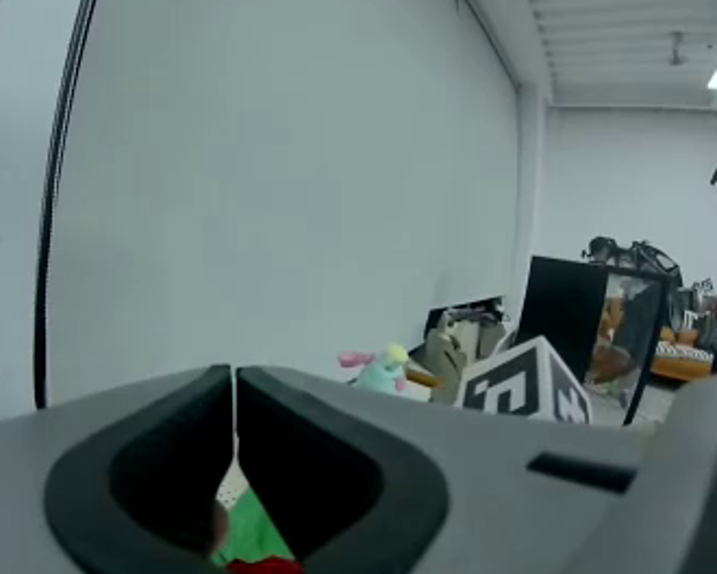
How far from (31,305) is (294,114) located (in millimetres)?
738

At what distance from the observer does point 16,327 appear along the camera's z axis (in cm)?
23.9

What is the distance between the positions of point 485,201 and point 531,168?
1.35 m

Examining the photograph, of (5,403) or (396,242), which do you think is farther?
(396,242)

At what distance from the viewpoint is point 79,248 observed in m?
0.42

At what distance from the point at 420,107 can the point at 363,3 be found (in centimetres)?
52.8

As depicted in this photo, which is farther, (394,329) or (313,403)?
(394,329)

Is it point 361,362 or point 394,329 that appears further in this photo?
point 394,329

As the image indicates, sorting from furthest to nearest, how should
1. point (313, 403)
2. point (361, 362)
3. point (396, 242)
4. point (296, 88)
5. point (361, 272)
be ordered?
point (396, 242), point (361, 272), point (296, 88), point (361, 362), point (313, 403)

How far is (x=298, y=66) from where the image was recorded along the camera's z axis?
73.4 centimetres

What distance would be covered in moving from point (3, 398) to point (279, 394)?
418 mm

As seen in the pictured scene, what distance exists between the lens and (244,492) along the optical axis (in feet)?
1.53

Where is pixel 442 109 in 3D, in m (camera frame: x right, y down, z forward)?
(0.464, -0.844, 1.548)

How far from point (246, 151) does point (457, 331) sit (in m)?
1.59

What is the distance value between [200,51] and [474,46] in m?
2.14

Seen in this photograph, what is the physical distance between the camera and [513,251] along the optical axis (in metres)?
3.44

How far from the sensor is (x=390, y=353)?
20.20 inches

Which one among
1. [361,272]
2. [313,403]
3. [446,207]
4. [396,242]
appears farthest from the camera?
[446,207]

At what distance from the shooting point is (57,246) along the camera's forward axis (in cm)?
38.9

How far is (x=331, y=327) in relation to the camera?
3.725 feet

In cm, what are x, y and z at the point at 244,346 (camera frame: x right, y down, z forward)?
(-28.4, 16.4, 82.6)

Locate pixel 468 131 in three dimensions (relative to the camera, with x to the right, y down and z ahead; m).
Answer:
(0.707, -0.886, 1.910)

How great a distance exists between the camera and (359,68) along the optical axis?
3.117 feet
